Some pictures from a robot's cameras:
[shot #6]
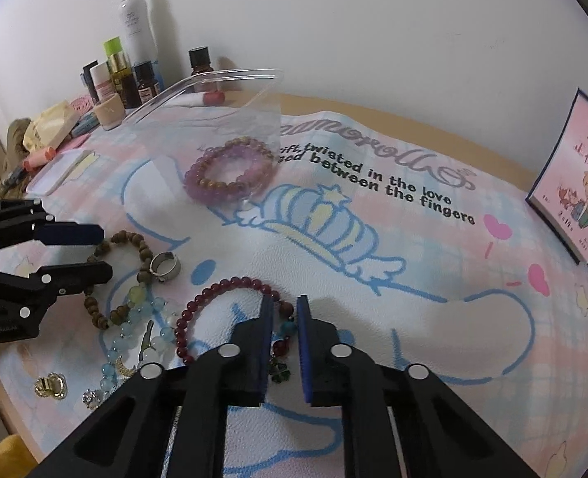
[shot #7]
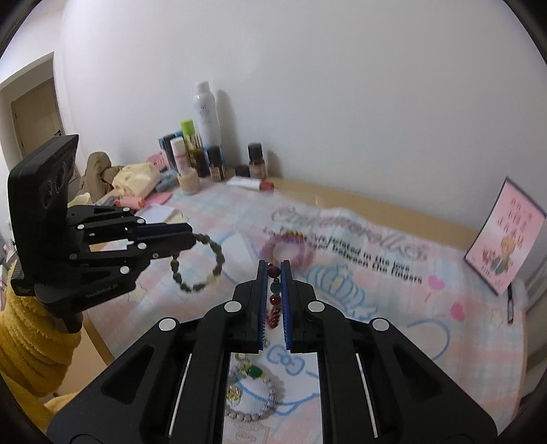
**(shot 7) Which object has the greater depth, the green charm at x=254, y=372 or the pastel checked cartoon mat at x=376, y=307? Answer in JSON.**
{"result": "pastel checked cartoon mat"}

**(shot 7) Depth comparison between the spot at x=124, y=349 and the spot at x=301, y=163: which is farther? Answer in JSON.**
{"result": "spot at x=301, y=163"}

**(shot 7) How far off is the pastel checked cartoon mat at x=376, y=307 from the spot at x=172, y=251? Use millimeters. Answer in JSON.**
{"result_mm": 235}

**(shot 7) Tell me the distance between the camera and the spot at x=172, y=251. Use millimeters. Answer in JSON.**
{"result_mm": 159}

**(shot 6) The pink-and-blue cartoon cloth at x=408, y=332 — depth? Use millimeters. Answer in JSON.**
{"result_mm": 122}

